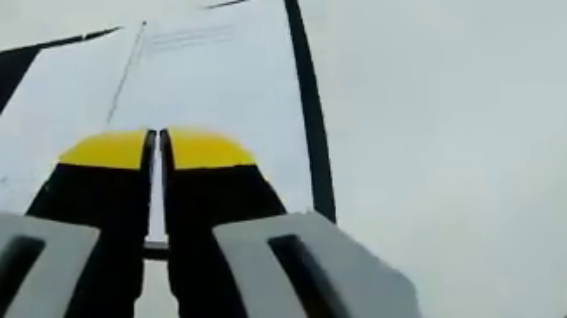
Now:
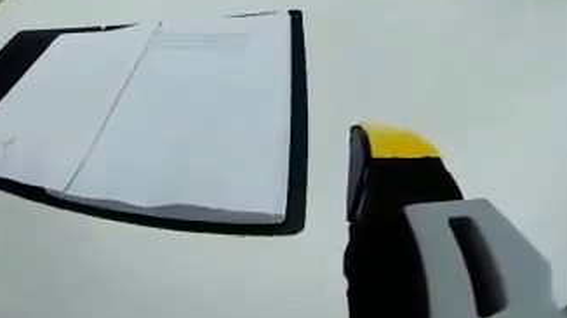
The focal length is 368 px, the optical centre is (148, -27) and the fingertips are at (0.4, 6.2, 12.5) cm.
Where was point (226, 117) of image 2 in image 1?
[233, 121]
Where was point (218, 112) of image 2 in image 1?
[223, 117]
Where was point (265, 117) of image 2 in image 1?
[275, 115]
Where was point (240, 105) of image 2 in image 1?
[246, 105]
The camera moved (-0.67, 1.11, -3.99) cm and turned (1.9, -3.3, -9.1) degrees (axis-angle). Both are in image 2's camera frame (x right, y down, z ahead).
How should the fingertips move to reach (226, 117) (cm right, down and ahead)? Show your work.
In image 1: (233, 121)
Lens distortion: significant, but it mostly cancels in the depth
With the camera's turn undone = (233, 121) rotated by (-1.9, 3.3, 9.1) degrees = (231, 151)
Shift in y = 151 - 117 = 34 px
Pixels from centre = 151 - (-27) = 178 px
Depth = (focal length * move down - pixels from centre * move ahead) / shift = (368 * 1.11 - 178 * (-3.99)) / 34 = (408.48 - (-710.22)) / 34 = 1118.7 / 34 = 32.9 cm
Right of the camera ~ 7.6 cm
Down from the camera ~ 13.9 cm
Offset = (right, down, depth) - fingertips = (7.6, 13.9, 32.9) - (0.4, 6.2, 12.5) = (7.2, 7.7, 20.4) cm
Between the fingers? no
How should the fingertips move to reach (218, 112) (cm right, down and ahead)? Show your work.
In image 1: (223, 117)
Lens distortion: significant, but it mostly cancels in the depth
With the camera's turn undone = (223, 117) rotated by (-1.9, 3.3, 9.1) degrees = (221, 145)
Shift in y = 145 - 112 = 33 px
Pixels from centre = 145 - (-27) = 172 px
Depth = (focal length * move down - pixels from centre * move ahead) / shift = (368 * 1.11 - 172 * (-3.99)) / 33 = (408.48 - (-686.28)) / 33 = 1094.76 / 33 = 33.2 cm
Right of the camera ~ 6.7 cm
Down from the camera ~ 13.4 cm
Offset = (right, down, depth) - fingertips = (6.7, 13.4, 33.2) - (0.4, 6.2, 12.5) = (6.3, 7.2, 20.7) cm
Between the fingers? no
